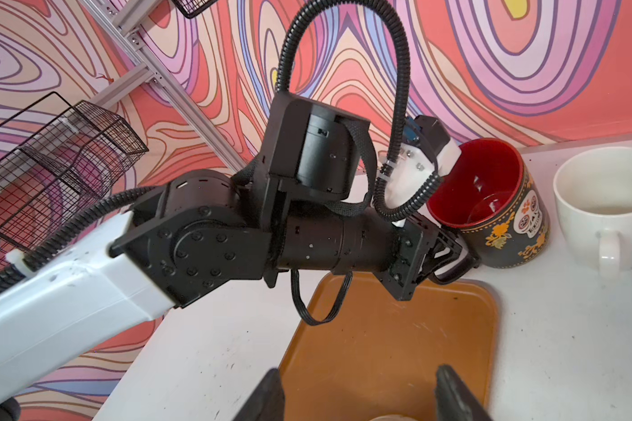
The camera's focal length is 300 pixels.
Question: The white mug would linger in the frame longest under a pan in which direction, left or right?
A. left B. right
Answer: B

Question: Is the white mug less or more of a hazard to an arm working on the left side of the view than to one on the right?
A. less B. more
Answer: A

